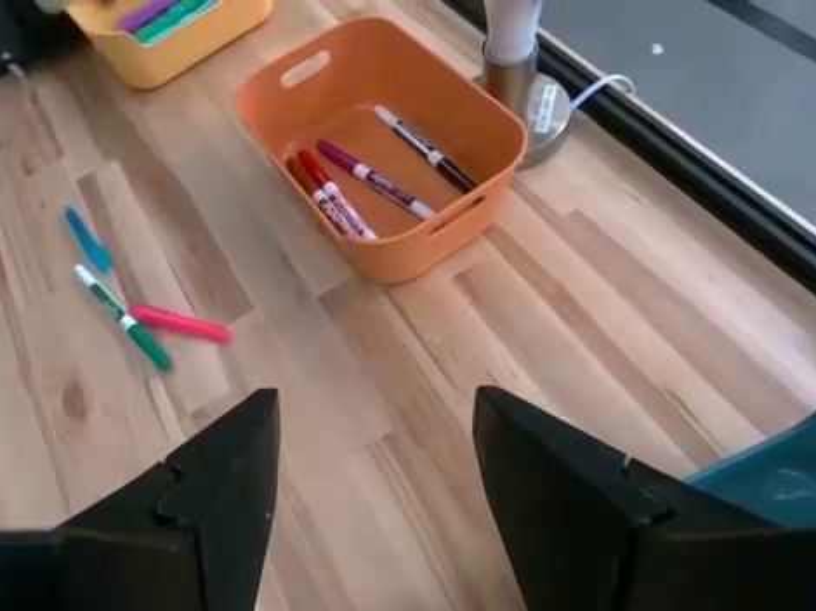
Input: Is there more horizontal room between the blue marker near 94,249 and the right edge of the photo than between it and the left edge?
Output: yes
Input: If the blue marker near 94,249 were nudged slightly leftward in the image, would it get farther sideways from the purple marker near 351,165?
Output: yes
